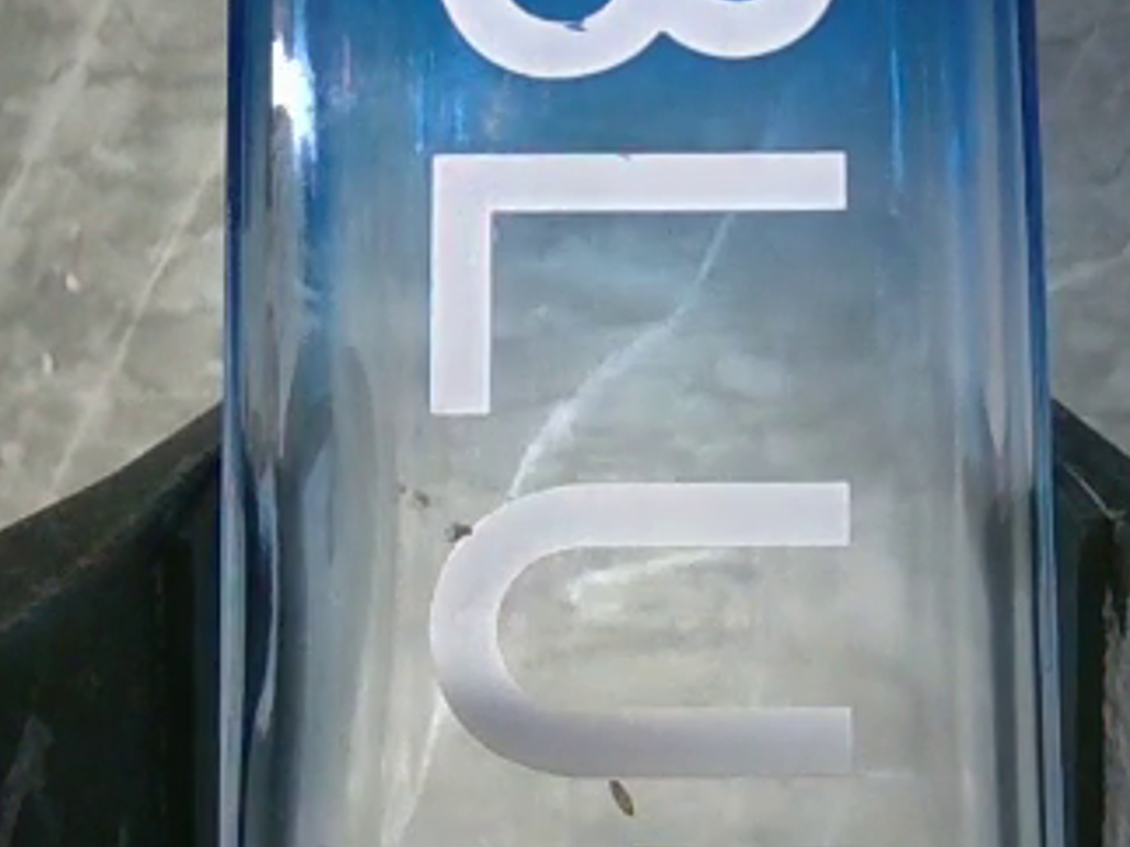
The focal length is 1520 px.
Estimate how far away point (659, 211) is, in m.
0.107
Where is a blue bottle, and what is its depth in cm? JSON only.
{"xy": [634, 722], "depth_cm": 10.3}
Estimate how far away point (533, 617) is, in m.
0.104
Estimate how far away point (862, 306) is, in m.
0.106
